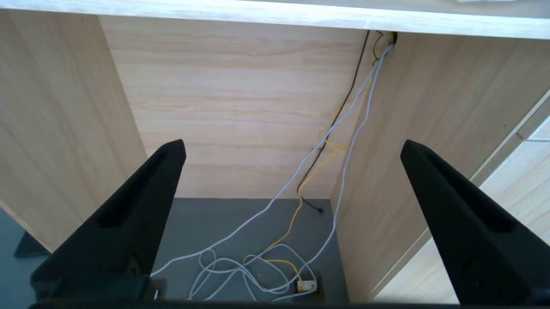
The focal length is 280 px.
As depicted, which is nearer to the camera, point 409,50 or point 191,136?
point 409,50

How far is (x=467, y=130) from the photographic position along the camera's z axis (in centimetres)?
49.6

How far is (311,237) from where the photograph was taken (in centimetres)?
116.9

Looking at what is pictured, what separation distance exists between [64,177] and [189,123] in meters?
0.409

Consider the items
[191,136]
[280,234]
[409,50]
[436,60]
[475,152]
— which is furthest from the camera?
[280,234]

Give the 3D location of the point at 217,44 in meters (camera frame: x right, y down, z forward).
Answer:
(-0.151, -0.329, 0.760)

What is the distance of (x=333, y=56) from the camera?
79.3cm

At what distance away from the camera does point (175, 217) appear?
3.934 ft

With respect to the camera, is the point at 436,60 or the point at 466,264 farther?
the point at 436,60

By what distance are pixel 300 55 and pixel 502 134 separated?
52.2cm

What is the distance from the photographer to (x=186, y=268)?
3.533 feet

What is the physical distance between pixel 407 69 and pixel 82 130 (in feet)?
2.564

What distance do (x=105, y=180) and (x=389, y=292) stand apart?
0.855 metres

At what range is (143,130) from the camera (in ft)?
3.169

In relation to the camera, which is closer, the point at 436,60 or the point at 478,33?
the point at 478,33

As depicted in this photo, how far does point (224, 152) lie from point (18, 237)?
2.997 feet

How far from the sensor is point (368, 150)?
88.2 centimetres

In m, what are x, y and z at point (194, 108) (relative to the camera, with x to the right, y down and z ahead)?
(-0.254, -0.185, 0.909)

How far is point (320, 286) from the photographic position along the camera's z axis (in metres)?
1.065

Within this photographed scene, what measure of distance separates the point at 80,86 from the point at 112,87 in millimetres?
126

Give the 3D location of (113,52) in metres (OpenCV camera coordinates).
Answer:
(-0.431, -0.308, 0.759)

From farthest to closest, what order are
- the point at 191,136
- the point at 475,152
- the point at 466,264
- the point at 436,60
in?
the point at 191,136 > the point at 436,60 > the point at 475,152 > the point at 466,264

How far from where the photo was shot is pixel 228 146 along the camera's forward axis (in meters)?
1.038
